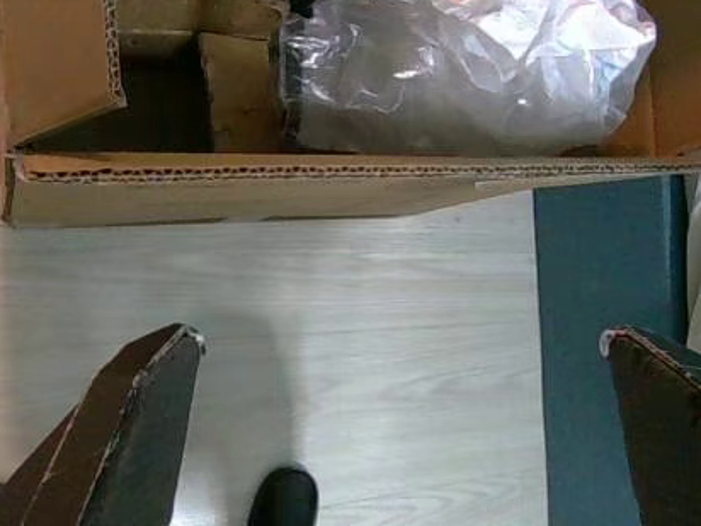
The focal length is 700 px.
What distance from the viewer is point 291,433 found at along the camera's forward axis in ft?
2.262

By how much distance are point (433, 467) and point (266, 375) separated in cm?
23.6

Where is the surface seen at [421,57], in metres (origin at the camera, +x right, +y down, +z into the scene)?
(0.036, -0.106, 0.360)

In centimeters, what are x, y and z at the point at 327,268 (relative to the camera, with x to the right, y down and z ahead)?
(-2.4, 0.6, 71.1)

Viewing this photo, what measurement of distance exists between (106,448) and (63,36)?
22.3 cm

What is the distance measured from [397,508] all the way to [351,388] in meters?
0.149

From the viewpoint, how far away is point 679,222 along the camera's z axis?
0.680 metres

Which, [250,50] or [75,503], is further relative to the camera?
[250,50]

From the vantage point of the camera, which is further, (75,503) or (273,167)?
(273,167)

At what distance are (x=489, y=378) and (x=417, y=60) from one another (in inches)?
20.98

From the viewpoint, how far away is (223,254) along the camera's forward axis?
0.657 m

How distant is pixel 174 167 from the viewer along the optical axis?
11.44 inches

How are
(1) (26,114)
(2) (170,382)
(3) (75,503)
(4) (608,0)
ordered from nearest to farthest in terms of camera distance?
(3) (75,503)
(2) (170,382)
(1) (26,114)
(4) (608,0)

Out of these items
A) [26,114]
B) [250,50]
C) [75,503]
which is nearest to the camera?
[75,503]

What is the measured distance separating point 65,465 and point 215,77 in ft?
1.547

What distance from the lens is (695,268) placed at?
0.662 meters

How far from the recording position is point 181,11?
0.470m

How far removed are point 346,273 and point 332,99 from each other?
1.163ft

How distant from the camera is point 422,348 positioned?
77.0 cm

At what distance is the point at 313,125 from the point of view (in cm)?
39.4

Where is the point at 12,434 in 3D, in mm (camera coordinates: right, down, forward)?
(-281, 143, 573)

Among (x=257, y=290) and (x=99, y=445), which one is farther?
(x=257, y=290)

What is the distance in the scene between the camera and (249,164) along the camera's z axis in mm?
305
